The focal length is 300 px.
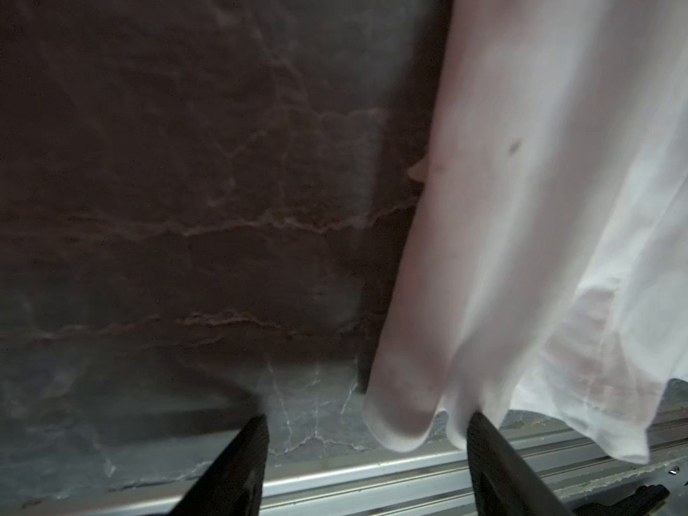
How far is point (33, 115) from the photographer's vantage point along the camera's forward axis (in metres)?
0.06

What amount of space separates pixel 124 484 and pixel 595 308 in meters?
0.17

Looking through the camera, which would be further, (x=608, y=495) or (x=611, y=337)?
(x=608, y=495)

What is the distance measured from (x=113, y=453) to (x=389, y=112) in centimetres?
12.0

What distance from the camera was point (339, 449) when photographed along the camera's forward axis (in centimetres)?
12.2

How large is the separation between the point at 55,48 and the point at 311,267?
5.7cm

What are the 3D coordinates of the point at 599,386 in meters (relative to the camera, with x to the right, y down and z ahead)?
(0.086, 0.040, 0.094)

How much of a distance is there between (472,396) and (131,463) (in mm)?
109

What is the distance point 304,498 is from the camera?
0.13 meters

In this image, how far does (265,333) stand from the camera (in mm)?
86

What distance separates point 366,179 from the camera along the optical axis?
0.07 metres

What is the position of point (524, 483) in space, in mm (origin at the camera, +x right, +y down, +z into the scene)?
(40, 47, 63)

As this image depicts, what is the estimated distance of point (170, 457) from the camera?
103 mm

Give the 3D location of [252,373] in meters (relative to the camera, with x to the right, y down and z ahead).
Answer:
(-0.027, 0.032, 0.093)

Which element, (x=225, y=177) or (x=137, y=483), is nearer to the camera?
(x=225, y=177)

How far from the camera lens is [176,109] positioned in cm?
5.8

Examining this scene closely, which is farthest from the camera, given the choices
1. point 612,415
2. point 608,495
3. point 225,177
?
point 608,495

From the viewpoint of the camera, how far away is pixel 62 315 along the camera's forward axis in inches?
2.85

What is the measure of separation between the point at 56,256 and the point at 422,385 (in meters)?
0.09

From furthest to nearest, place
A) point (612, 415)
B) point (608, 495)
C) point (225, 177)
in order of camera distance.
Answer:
point (608, 495) > point (612, 415) > point (225, 177)

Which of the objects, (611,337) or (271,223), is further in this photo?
(611,337)

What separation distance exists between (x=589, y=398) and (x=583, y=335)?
0.79 inches

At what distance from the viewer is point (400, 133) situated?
6.8 cm
